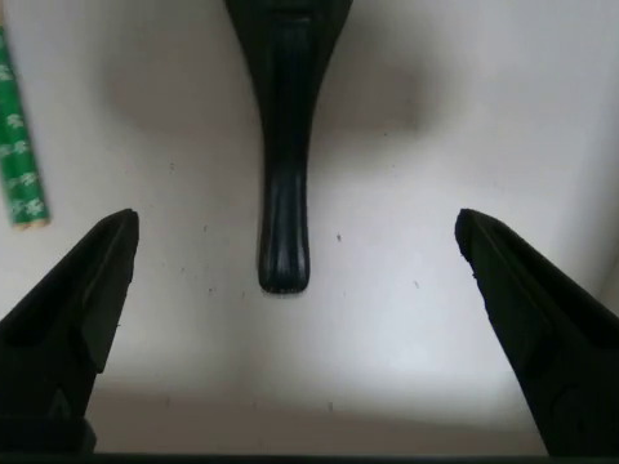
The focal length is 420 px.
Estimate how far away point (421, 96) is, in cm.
16.3
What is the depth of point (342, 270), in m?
0.192
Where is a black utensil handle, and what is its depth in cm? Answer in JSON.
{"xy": [284, 245], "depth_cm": 17.9}
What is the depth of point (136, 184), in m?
0.180
